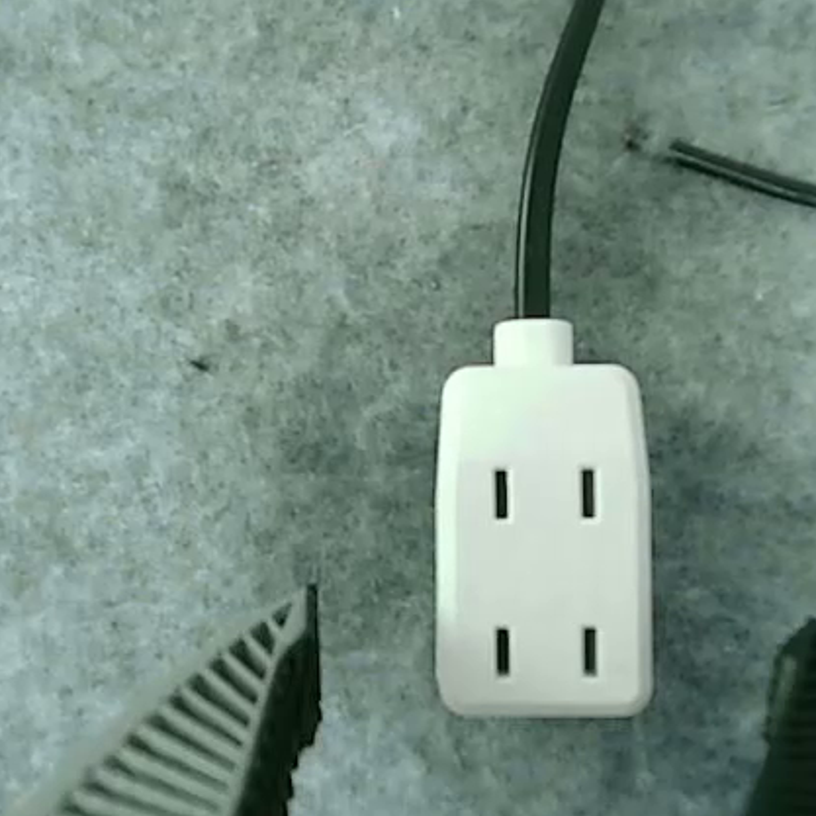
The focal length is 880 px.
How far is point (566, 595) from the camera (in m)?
0.113
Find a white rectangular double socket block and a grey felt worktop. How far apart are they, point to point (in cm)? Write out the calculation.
White rectangular double socket block: at (546, 484), depth ≈ 11.5 cm
Grey felt worktop: at (85, 292), depth ≈ 14.5 cm
Gap across the image ≈ 7.7 cm
Depth gap = 14.5 - 11.5 = 3.0 cm
Total distance = sqrt(gap across the image^2 + depth gap^2) = sqrt(7.7^2 + 3.0^2) = 8.3 cm
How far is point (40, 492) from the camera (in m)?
0.145
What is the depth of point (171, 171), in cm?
14.5
